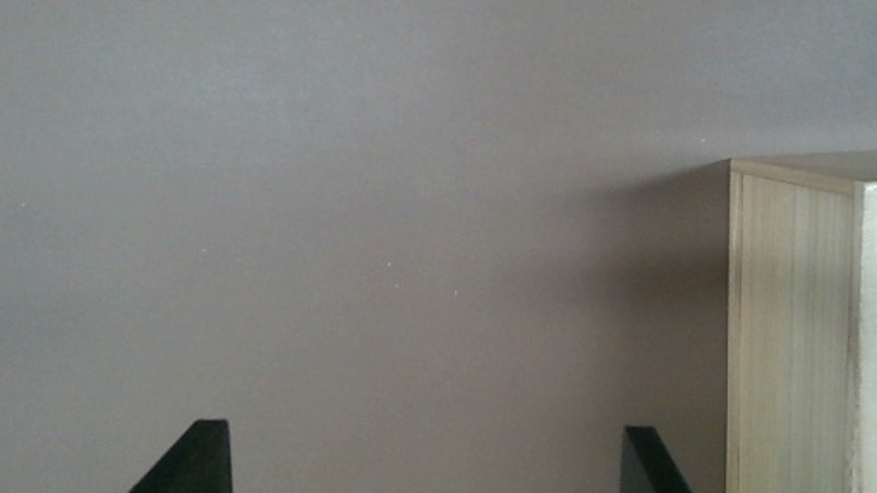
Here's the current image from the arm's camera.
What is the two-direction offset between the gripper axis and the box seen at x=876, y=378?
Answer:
right: 25.4 cm, down: 5.7 cm
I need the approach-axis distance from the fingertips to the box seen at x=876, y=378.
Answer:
around 22.8 cm
